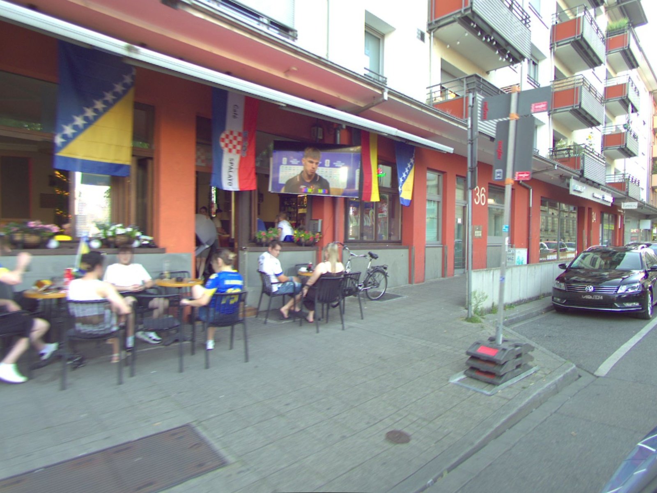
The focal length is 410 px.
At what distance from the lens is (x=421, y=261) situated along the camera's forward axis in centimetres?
1085

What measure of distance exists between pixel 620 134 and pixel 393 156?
21.7 meters

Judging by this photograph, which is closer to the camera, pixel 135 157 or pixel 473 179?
pixel 135 157

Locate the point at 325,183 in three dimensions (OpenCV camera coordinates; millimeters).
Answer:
(-60, -1155, 7777)

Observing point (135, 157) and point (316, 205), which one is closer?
point (135, 157)

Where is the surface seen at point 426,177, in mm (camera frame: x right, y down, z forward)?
(2961, -2009, 12373)

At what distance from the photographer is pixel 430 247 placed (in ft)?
37.3

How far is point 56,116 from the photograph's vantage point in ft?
16.4

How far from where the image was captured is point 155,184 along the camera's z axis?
6.17 meters

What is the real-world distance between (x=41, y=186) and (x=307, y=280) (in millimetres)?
9838

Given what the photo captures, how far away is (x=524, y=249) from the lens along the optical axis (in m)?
15.0

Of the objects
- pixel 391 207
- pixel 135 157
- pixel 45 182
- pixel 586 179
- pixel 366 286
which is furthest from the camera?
pixel 586 179

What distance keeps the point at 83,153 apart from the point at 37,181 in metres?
8.58

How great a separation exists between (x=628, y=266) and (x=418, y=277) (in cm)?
459

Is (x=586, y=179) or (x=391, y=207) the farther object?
(x=586, y=179)

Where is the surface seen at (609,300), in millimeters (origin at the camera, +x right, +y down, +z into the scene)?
(5627, 1045, 8259)

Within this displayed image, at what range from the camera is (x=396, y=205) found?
36.4 feet

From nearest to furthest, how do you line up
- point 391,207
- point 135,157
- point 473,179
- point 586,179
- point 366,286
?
point 135,157 < point 473,179 < point 366,286 < point 391,207 < point 586,179

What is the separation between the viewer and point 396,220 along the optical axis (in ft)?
36.4

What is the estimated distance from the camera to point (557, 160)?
14.6 metres

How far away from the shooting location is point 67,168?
16.4 feet

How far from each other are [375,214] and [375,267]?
6.34ft

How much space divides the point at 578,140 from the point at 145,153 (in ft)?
72.4
